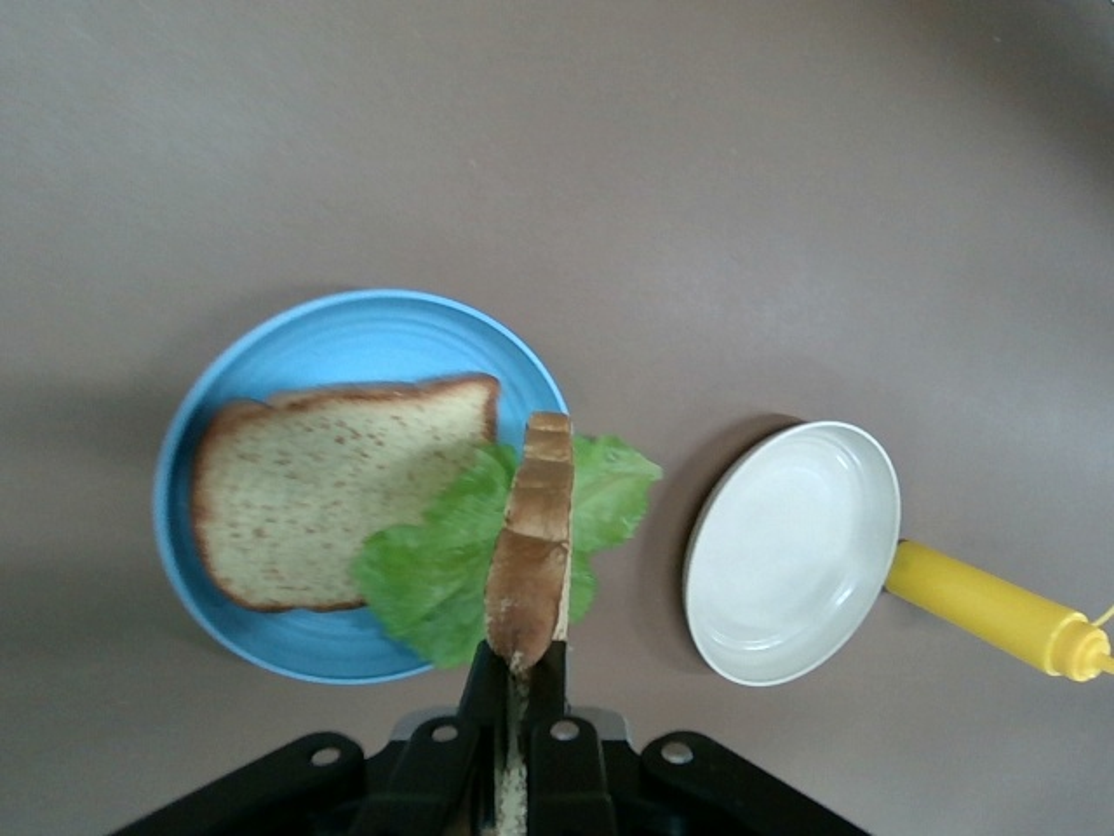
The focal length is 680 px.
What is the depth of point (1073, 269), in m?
0.592
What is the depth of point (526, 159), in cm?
34.6
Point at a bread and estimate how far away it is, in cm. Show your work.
Location: (307, 471)
Edge pixels: (191, 511), (443, 488)
Apparent size = √((443 - 191)² + (511 - 488)²) = 253 px
Real size ≈ 11.3 cm
Distance from the camera = focal length · real size / apparent size = 680 · 11.3 / 253 = 30.4 cm
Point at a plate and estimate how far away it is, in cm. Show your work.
Location: (794, 535)
Edge pixels: (727, 678), (853, 427)
Apparent size = √((853 - 727)² + (678 - 427)²) = 281 px
Real size ≈ 19.9 cm
Distance from the camera = focal length · real size / apparent size = 680 · 19.9 / 281 = 48.2 cm
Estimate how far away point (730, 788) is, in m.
0.100
